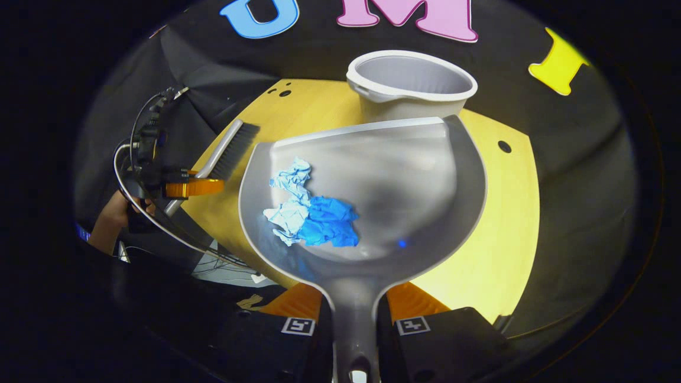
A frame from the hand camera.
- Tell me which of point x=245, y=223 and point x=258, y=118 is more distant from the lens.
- point x=258, y=118
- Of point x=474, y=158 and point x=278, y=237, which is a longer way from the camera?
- point x=278, y=237
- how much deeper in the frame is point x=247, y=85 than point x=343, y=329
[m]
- 0.560 m
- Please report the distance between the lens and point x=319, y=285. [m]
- 0.109 m
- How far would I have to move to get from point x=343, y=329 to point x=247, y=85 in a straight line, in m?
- 0.930 m
